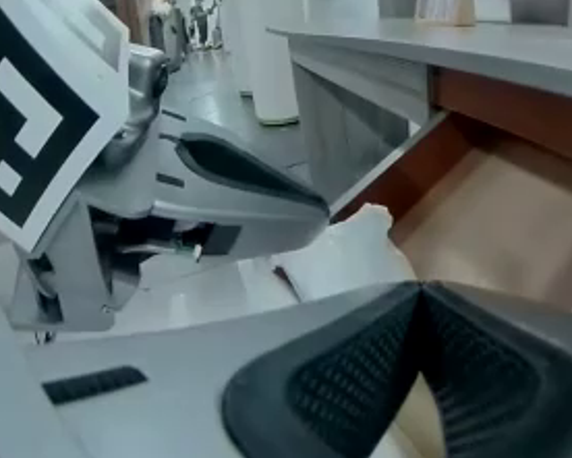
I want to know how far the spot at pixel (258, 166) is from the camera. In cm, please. 19.8
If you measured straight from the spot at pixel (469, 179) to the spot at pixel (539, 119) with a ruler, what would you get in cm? 11.1
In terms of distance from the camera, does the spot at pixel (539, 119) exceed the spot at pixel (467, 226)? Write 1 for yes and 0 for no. 0
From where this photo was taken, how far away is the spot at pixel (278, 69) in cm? 123.0
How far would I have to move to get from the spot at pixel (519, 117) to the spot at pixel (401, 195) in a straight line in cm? 12.6
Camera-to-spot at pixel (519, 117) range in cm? 15.1
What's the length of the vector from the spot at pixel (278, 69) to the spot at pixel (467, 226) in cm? 121.5
